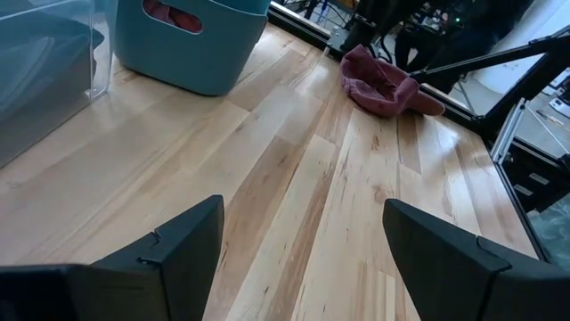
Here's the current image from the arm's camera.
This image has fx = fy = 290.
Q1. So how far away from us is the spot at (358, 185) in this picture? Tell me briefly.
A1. Close to 0.368 m.

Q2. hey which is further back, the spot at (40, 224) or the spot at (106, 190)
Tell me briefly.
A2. The spot at (106, 190), by depth.

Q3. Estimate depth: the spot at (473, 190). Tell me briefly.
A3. It's 0.479 m away.

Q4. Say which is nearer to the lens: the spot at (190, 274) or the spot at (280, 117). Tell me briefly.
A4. The closer one is the spot at (190, 274).

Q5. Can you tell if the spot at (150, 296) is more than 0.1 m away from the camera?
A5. No

